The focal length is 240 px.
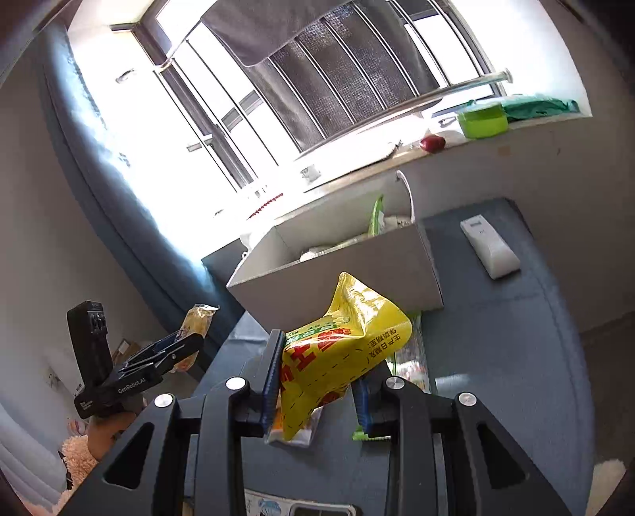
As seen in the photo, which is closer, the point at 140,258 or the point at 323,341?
the point at 323,341

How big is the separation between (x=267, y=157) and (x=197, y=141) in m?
0.350

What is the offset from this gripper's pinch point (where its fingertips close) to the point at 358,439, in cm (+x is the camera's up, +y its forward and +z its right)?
(-12.0, 6.1, 4.2)

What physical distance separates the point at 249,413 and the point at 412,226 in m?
0.206

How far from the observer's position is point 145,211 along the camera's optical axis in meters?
0.593

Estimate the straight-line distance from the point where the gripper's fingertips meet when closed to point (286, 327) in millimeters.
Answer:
252

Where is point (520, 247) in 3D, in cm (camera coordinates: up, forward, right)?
(3.6, 24.0, 28.0)

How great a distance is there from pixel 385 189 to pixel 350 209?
0.247ft

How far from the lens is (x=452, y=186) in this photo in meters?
0.380

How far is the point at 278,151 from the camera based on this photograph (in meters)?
0.918

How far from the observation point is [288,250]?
529mm

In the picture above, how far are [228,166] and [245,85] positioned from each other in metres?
0.420

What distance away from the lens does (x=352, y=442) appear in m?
0.191

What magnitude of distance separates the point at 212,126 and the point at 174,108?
223 mm

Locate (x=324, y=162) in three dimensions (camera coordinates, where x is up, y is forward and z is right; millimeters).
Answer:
(391, 796, 38)

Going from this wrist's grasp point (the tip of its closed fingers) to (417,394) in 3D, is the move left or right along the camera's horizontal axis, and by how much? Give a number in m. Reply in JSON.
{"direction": "right", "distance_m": 0.032}

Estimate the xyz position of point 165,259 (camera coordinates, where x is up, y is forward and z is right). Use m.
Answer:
(0.044, 0.646, -0.448)

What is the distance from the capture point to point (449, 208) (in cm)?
41.0

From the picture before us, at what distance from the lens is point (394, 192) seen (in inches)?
15.07

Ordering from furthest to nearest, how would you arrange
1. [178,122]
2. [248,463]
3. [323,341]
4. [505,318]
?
[178,122] → [248,463] → [505,318] → [323,341]

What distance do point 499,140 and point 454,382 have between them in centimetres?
39.7

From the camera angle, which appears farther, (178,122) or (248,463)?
(178,122)

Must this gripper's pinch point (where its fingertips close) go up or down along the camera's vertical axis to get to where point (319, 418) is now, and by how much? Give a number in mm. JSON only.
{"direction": "down", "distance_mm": 118}

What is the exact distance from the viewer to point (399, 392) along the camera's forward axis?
6.9cm

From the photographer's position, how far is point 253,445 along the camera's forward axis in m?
0.238

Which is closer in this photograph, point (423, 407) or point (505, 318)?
point (423, 407)

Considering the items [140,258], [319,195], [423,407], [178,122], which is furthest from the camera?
[178,122]
